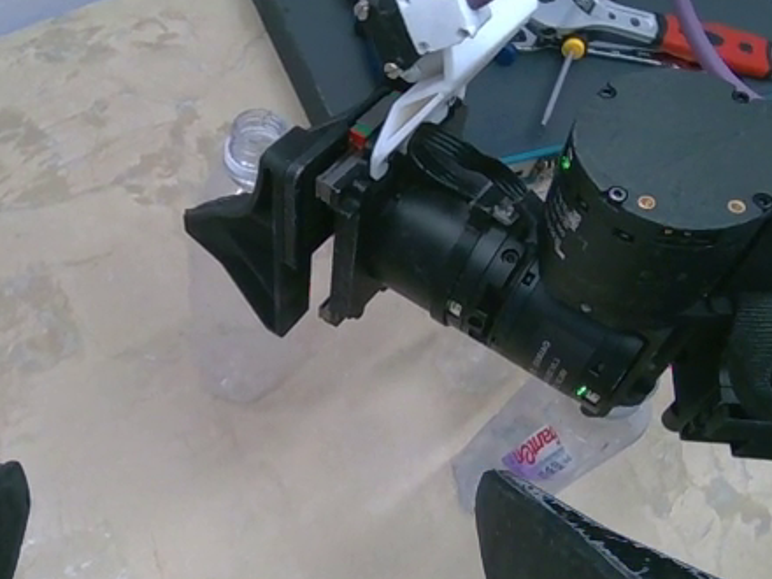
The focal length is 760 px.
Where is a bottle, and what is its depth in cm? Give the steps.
Position in the image: (543, 441)
Opposite edges: (515, 394), (573, 481)
Apparent size = √((573 - 515)² + (481 - 394)²) = 105 px
Real size ≈ 5.3 cm
Depth = focal length × real size / apparent size = 760 × 5.3 / 105 = 38.4 cm
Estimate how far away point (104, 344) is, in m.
0.519
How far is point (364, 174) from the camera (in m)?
0.266
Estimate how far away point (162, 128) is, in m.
0.602
